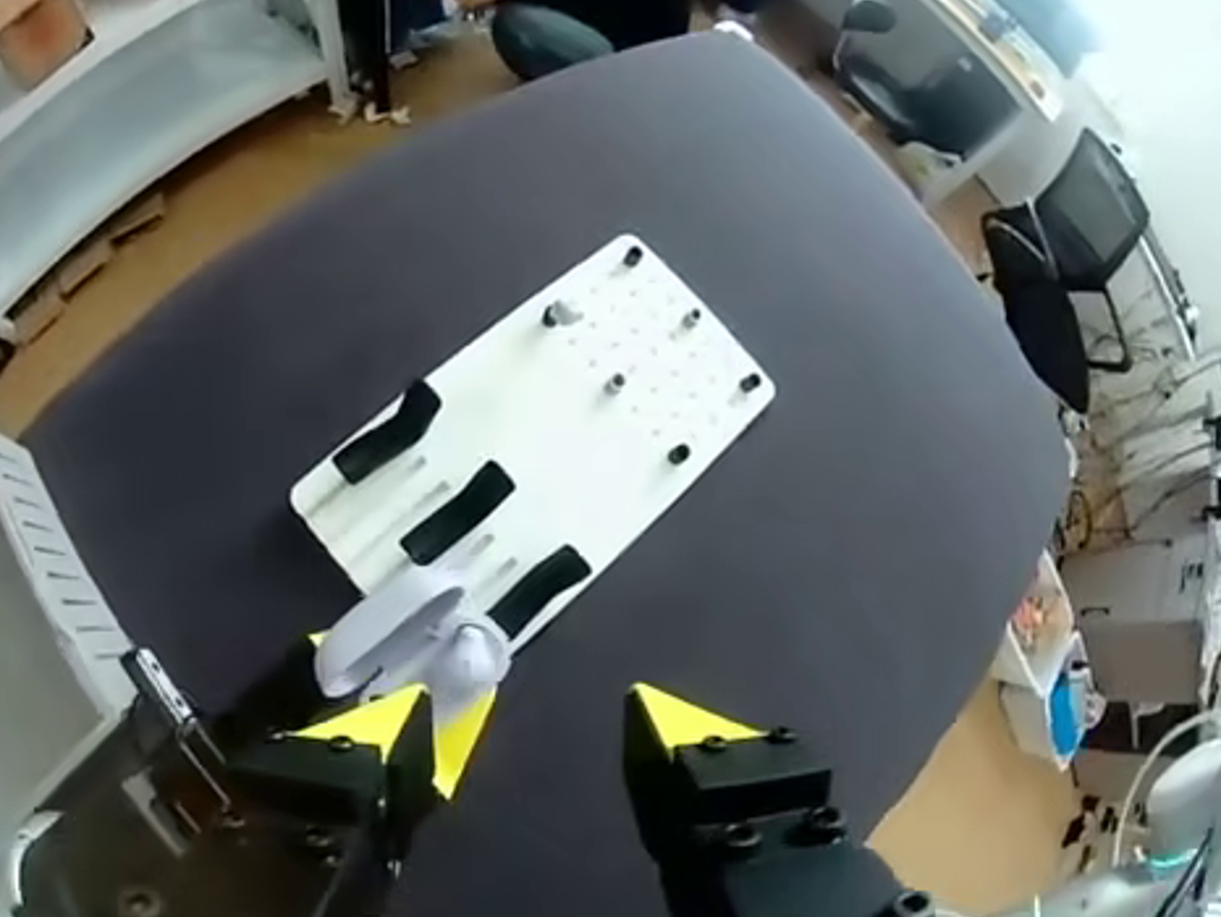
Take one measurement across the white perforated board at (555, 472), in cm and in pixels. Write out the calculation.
True span ≈ 15.8 cm
Edges: (454, 356), (623, 549)
Apparent span = √((623 - 454)² + (549 - 356)²) = 257 px
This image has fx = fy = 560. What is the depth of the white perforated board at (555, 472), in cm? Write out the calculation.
Distance = focal length · true span / apparent span = 560 · 15.8 / 257 = 34.4 cm
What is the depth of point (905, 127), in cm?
119.4
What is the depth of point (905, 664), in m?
0.36
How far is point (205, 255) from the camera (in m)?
1.05
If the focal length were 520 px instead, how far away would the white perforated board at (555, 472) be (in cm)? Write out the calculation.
Distance = focal length · true span / apparent span = 520 · 15.8 / 257 = 32.0 cm
